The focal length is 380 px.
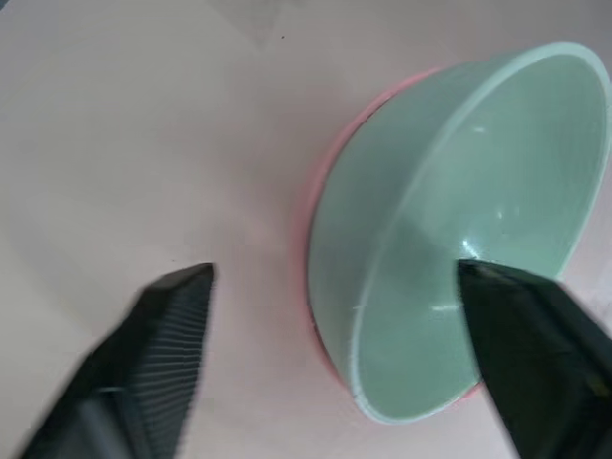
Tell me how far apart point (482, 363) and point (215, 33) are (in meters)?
0.142

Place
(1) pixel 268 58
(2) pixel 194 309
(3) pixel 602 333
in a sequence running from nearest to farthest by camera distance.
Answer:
(3) pixel 602 333 → (2) pixel 194 309 → (1) pixel 268 58

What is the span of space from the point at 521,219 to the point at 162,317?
0.506ft

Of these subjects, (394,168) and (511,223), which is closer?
(394,168)

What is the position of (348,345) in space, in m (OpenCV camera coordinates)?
(0.012, 0.029, 0.094)

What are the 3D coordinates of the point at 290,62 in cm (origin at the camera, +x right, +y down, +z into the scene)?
(-0.5, -7.1, 15.9)

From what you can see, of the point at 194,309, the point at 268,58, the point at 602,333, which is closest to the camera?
the point at 602,333

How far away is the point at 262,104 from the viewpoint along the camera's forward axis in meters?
0.157

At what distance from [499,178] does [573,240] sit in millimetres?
39

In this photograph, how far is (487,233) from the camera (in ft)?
0.544

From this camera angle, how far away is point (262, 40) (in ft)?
0.500

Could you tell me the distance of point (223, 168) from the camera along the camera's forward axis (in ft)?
0.507

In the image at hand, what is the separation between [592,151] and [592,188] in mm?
17

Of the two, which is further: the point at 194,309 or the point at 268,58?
the point at 268,58

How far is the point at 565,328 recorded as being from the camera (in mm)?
62

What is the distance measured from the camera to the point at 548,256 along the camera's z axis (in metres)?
0.159

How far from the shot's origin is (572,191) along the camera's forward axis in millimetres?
146

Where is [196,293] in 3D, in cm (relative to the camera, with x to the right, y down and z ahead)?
(-2.4, 1.4, 8.6)

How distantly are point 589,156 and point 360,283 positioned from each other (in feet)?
0.356

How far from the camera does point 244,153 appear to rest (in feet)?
0.515

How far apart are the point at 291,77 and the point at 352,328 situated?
0.113 meters

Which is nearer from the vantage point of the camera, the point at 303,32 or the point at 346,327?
the point at 346,327

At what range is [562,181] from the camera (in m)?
0.147
